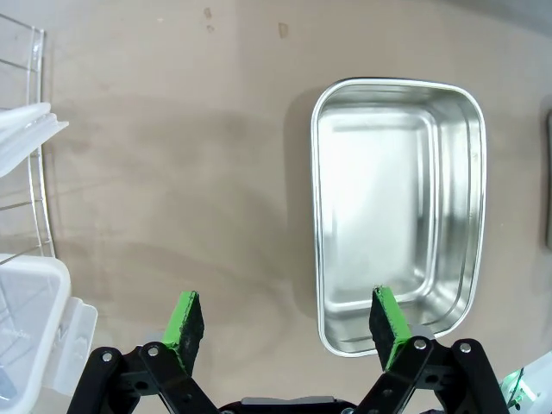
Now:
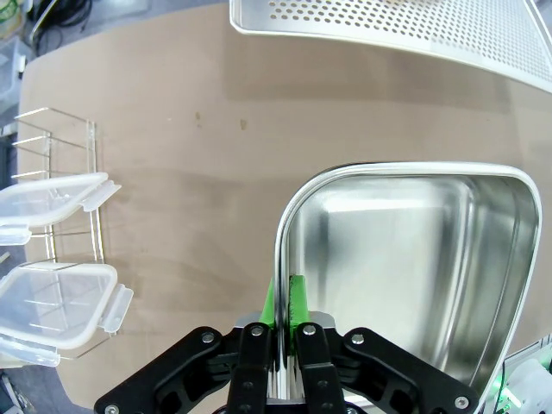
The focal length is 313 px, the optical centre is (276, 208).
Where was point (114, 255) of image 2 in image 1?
[67, 237]
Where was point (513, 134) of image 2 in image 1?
out of view
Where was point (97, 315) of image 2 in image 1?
[41, 363]
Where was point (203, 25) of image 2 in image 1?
out of view
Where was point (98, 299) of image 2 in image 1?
[41, 326]
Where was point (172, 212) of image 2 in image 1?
[158, 168]
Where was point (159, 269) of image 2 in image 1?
[138, 260]
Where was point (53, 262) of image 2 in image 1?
out of view
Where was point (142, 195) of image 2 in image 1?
[109, 140]
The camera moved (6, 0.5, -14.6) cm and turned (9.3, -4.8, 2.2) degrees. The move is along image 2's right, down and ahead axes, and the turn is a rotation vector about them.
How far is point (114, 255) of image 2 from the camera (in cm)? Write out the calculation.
Same point in image 1: (67, 237)
Lens distortion: too large to triangulate
Depth by eye ≈ 37.5 cm
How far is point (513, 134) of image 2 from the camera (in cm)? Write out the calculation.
Same point in image 1: out of view, so can't triangulate
Depth by eye ≈ 37.0 cm
